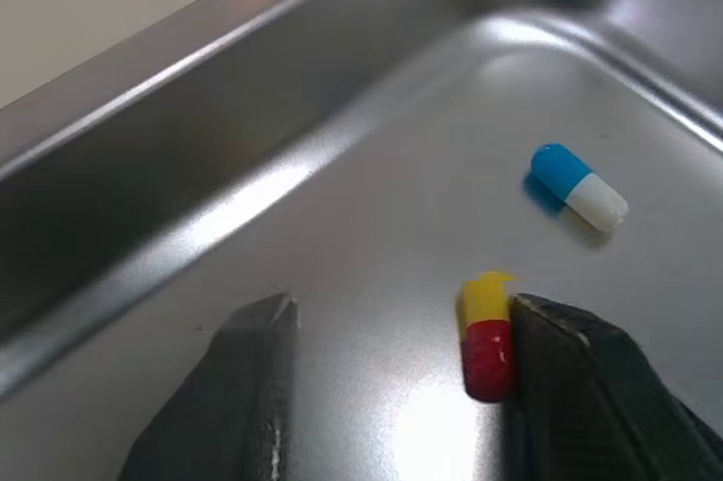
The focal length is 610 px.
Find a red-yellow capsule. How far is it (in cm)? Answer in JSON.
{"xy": [491, 371], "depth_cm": 9.6}
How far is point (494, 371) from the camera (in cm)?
9.6
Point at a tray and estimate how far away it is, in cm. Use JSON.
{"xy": [321, 132], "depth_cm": 12.6}
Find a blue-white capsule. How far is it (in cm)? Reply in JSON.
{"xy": [559, 169], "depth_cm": 11.2}
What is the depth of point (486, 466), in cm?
9.5
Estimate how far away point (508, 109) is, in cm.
13.2
